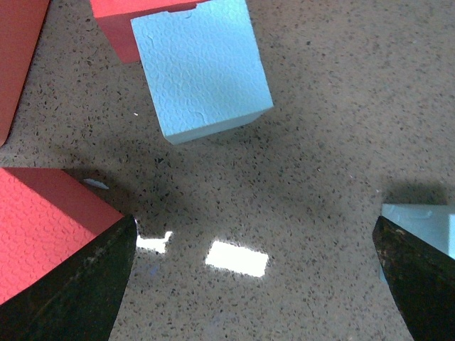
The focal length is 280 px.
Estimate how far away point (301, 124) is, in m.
0.21
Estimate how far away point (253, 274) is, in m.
0.20
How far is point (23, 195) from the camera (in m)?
0.13
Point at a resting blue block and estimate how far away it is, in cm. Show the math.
Location: (200, 52)
Endpoints: (148, 83), (259, 53)
Apparent size = √((259 − 148)² + (83 − 53)²) = 115 px
Real size ≈ 5.6 cm
Depth = focal length × real size / apparent size = 280 × 5.6 / 115 = 13.6 cm
